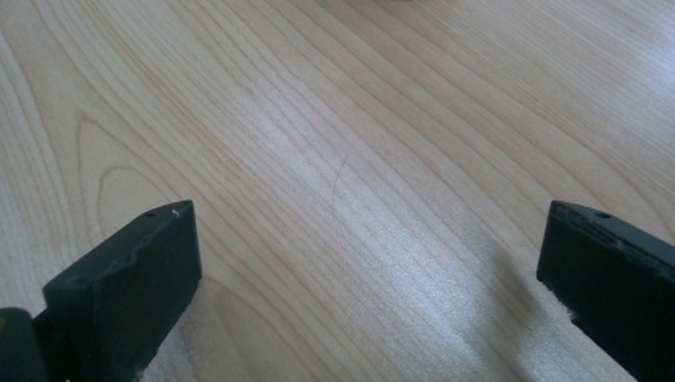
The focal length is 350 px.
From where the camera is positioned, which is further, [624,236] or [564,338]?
[564,338]

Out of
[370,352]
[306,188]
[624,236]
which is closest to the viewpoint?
[624,236]

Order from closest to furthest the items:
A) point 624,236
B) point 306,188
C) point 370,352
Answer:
point 624,236
point 370,352
point 306,188

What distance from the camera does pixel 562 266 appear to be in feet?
0.250

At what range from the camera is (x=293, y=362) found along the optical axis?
0.094 meters

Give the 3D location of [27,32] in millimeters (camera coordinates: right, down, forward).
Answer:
(-139, -71, 155)

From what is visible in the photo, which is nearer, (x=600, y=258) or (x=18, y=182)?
(x=600, y=258)

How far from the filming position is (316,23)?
154 millimetres

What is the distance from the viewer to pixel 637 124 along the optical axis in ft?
0.417

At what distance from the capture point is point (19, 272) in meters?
0.106

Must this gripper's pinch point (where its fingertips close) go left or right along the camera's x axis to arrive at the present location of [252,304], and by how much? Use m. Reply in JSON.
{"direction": "left", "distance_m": 0.033}

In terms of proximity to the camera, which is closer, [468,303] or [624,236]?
[624,236]

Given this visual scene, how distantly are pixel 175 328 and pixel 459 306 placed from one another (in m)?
0.081

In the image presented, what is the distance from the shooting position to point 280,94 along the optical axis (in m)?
0.136

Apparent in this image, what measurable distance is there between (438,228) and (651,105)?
10.0 centimetres

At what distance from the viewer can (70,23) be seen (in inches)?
6.18

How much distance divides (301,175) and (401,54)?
70 millimetres

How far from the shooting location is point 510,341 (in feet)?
0.313

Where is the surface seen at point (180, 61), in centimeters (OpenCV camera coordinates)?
(-6.6, -5.4, 14.5)

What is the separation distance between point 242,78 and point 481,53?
0.326 feet

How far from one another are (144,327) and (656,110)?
17.9 centimetres

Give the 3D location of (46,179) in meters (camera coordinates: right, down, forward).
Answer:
(-0.102, -0.004, 0.120)

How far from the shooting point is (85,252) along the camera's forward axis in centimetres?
10.8

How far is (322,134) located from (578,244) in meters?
0.085

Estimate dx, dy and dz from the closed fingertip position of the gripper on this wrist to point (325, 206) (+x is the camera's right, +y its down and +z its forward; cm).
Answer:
(-1.3, -0.1, 0.2)

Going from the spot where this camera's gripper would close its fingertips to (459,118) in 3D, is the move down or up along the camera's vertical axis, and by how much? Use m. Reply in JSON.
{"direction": "up", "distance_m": 0.034}

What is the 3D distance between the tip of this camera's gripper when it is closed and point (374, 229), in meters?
0.007
